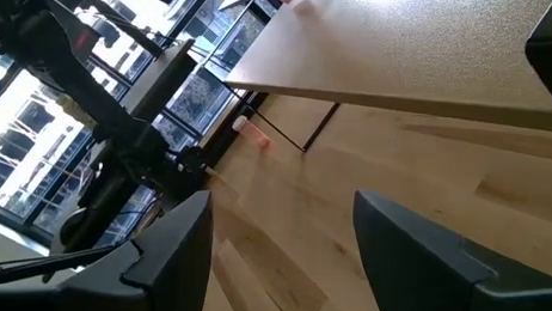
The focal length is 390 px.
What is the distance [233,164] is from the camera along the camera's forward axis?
0.692m

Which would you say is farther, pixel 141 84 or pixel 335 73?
pixel 141 84

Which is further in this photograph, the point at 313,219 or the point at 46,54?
the point at 46,54

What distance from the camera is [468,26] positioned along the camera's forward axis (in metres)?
0.186

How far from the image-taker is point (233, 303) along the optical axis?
0.450 meters

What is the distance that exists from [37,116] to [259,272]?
316.6 cm

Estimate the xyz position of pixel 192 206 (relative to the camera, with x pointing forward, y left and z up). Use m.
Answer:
(0.092, 0.020, -0.012)

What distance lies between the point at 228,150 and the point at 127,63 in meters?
2.788

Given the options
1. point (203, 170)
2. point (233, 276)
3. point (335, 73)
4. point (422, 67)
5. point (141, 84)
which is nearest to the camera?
point (422, 67)

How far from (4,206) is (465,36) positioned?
3.656m

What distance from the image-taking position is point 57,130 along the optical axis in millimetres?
3055

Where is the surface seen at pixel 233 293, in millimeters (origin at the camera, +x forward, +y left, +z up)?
(461, 51, -162)

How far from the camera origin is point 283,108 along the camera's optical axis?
680 mm

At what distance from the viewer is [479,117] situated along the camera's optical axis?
0.520ft

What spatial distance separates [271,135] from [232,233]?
0.183m

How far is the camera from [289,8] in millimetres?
456

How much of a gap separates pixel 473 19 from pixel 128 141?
61.5 cm

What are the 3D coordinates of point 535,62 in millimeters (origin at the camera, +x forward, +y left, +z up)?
(111, -72, 26)

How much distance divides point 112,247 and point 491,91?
0.726m

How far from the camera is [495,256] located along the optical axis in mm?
72

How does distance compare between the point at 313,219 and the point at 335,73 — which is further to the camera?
the point at 313,219

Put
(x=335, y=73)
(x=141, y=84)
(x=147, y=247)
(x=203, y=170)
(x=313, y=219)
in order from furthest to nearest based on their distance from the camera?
(x=141, y=84) > (x=203, y=170) > (x=313, y=219) > (x=335, y=73) > (x=147, y=247)

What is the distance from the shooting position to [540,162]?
0.289 m
